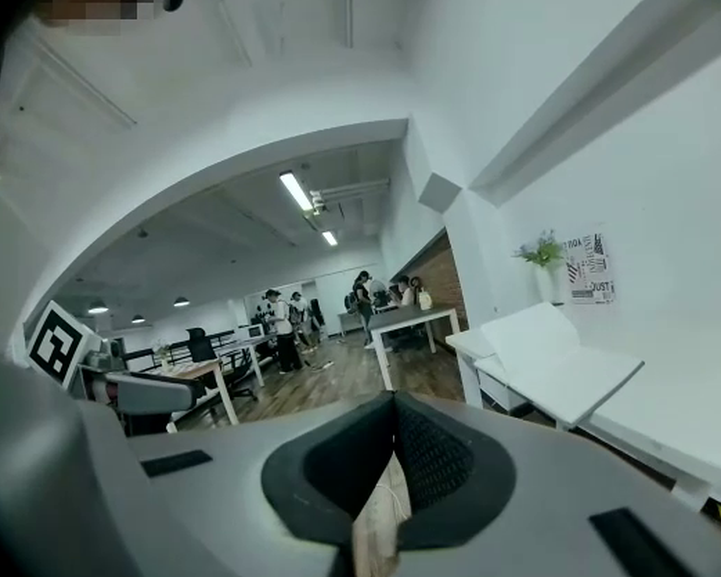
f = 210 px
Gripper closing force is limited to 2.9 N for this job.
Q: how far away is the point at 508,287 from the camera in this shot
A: 1003 mm.
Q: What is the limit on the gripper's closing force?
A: 2.9 N
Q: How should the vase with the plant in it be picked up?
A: Grip its body gently and keep it upright.
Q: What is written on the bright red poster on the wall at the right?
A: The poster isn't red; it's white with dark lettering, and part of it reads "JUST".
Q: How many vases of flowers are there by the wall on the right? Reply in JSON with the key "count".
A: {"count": 1}
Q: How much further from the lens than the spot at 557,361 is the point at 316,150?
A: 1145 mm.
